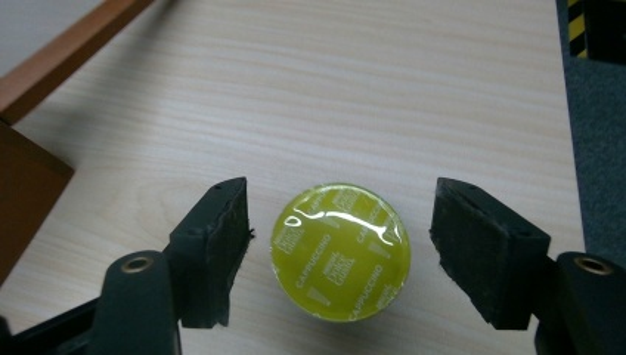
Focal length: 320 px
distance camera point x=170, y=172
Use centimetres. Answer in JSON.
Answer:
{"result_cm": 17.9}
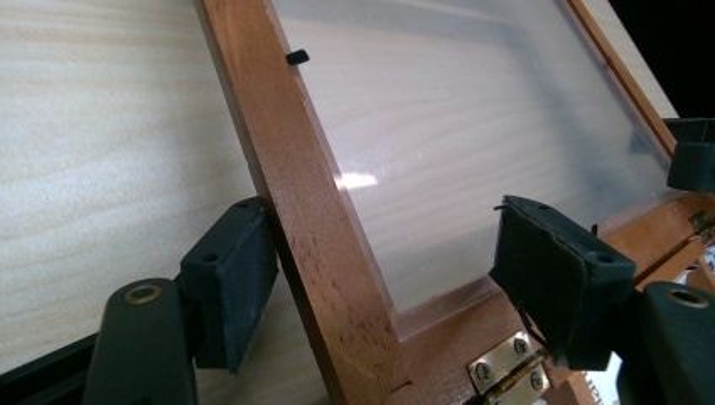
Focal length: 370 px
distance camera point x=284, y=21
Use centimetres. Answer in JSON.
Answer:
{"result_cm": 16.7}
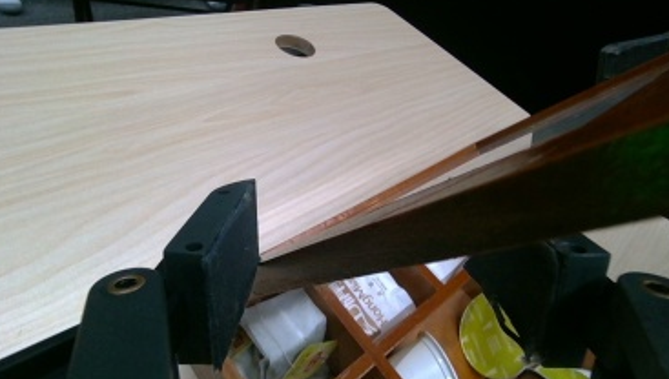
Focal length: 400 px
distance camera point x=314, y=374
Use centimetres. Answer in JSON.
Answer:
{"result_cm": 21.2}
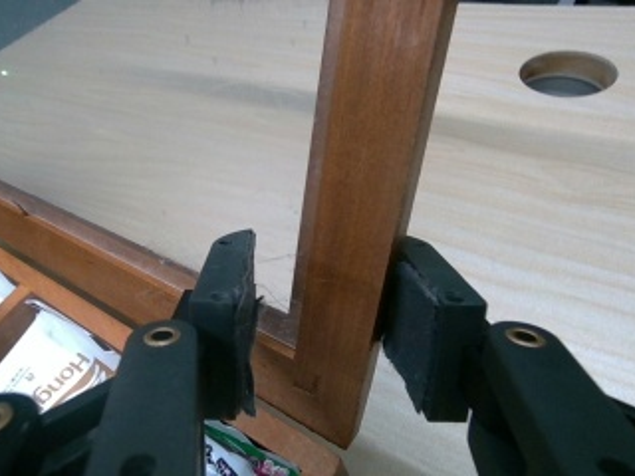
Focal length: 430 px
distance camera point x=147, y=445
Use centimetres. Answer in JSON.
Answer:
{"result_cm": 4.7}
